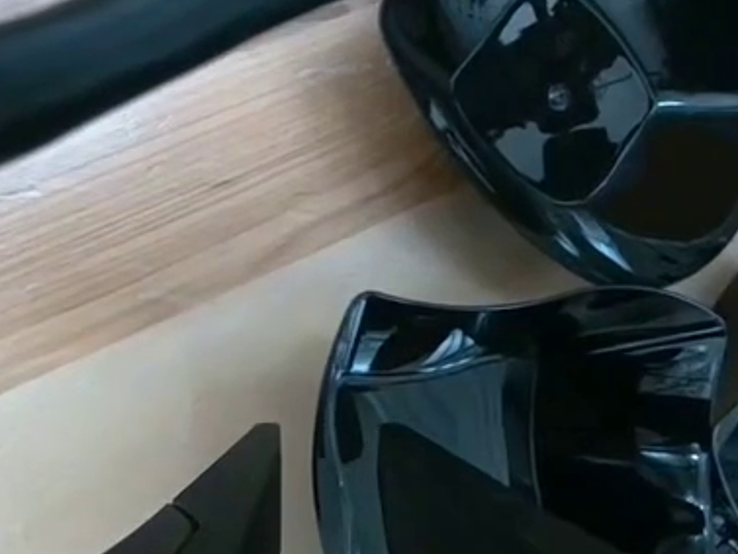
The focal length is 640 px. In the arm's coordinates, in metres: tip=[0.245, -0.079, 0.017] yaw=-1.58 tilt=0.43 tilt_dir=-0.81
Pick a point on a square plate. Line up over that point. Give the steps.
Square plate: at (529, 459)
Spot straight below the gripper: (302, 439)
Gap right in the image ≈ 0.049 m
Gap up in the image ≈ -0.007 m
Image right, in the arm's axes = (cos(yaw), sin(yaw)) = (cos(-1.58), sin(-1.58)) = (-0.009, -1.000)
Image up, in the arm's axes = (-sin(yaw), cos(yaw)) = (1.000, -0.009)
Move = gap right × image right + gap up × image up = 0.049 × (-0.009, -1.000) + (-0.007) × (1.000, -0.009) = (-0.007, -0.049) m
Target = tip + move = (0.245, -0.079) + (-0.007, -0.049) = (0.238, -0.128) m
Distance to move = √((-0.007)² + (-0.049)²) = 0.049 m
Lined up before moving (within 0.02 m)? 0.049 ≥ 0.02, so no
